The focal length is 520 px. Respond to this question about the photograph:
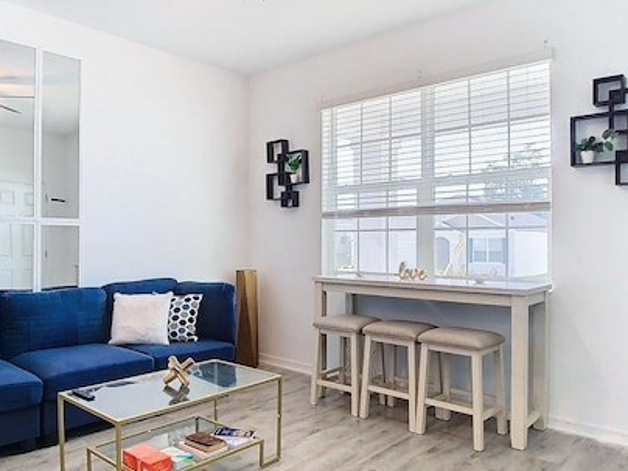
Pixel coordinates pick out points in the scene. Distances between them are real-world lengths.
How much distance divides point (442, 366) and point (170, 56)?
10.5 feet

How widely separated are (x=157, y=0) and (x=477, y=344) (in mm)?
2847

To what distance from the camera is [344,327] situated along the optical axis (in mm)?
3423

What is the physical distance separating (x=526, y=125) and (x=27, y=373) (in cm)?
327

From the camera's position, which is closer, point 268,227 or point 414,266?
point 414,266

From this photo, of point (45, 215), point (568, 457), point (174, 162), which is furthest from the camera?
point (174, 162)

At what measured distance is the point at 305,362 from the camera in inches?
173

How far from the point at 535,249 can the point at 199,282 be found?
250cm

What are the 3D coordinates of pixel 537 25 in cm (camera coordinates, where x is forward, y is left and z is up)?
(341, -132, 126)

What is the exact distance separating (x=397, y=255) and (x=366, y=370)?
3.30 ft

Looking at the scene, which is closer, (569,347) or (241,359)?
(569,347)

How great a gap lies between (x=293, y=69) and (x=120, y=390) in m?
3.23

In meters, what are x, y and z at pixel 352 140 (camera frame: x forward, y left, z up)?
(4.22, -0.28, 0.74)

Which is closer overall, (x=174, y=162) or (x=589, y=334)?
(x=589, y=334)

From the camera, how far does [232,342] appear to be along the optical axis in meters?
3.77

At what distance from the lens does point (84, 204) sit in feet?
12.0

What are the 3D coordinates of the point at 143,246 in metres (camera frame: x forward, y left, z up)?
(4.04, 1.38, -0.09)

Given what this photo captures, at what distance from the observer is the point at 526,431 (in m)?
2.91

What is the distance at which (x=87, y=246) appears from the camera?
144 inches

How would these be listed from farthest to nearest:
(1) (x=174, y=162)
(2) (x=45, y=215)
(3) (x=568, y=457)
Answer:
(1) (x=174, y=162) → (2) (x=45, y=215) → (3) (x=568, y=457)

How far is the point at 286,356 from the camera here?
4.53 metres

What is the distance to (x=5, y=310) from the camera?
2.96 meters

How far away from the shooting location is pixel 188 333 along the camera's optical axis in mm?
3675
